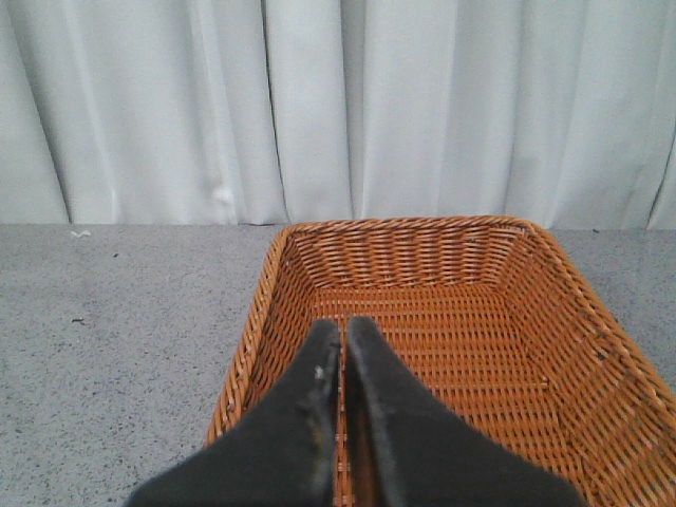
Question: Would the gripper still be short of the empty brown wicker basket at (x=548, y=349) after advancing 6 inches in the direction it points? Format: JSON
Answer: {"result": true}

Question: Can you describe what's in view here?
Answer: A brown woven basket with nothing visible inside sits on a grey surface, with a whitish curtain hanging behind it. The dark, blurry jaws of a gripper reach up from the bottom of the picture in front of the basket.

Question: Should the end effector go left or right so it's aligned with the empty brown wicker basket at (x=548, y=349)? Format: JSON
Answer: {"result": "right"}

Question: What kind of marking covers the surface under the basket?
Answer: Fine dark and light speckles

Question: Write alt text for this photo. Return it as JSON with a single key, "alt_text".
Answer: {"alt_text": "An empty brown woven basket on a grey surface in front of a pale curtain, with dark gripper jaws in the foreground."}

